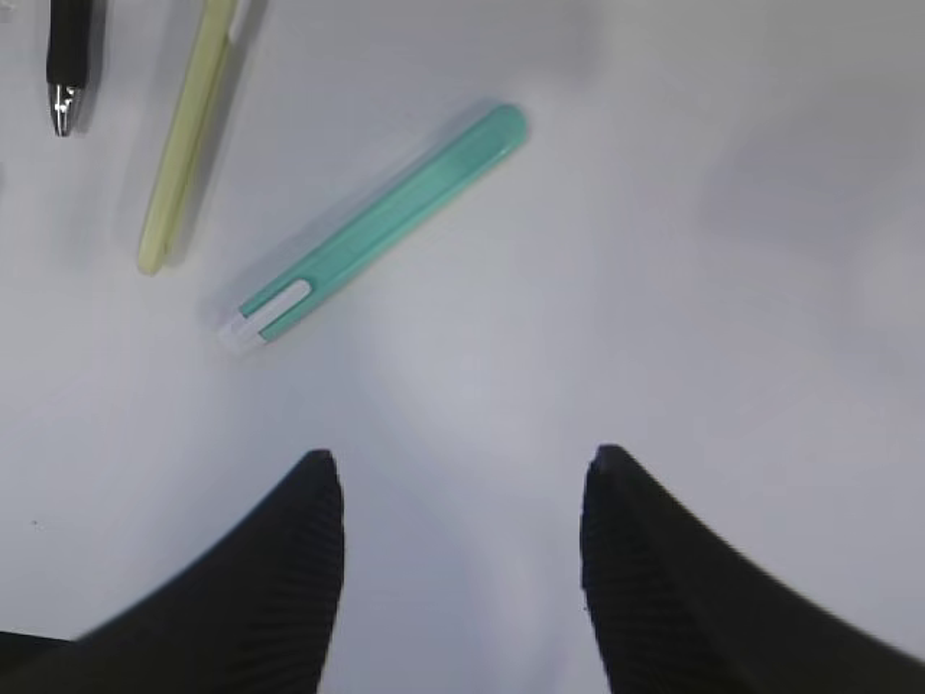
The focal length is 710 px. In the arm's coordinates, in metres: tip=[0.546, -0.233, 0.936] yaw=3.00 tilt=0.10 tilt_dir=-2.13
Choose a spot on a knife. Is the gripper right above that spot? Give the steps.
Knife: pixel (379, 220)
Spot straight below the gripper: (435, 259)
Error right in the image ≈ -0.019 m
Error up in the image ≈ 0.015 m
Image right, in the arm's axes = (cos(yaw), sin(yaw)) = (cos(3.00), sin(3.00)) = (-0.990, 0.141)
Image up, in the arm's axes = (-sin(yaw), cos(yaw)) = (-0.141, -0.990)
Move = error right × image right + error up × image up = -0.019 × (-0.990, 0.141) + 0.015 × (-0.141, -0.990) = (0.017, -0.018) m
Goal = tip + move = (0.546, -0.233) + (0.017, -0.018) = (0.563, -0.251) m
Distance to move = √(0.017² + (-0.018)²) = 0.025 m
Lined up (within 0.02 m)? 0.025 ≥ 0.02, so no
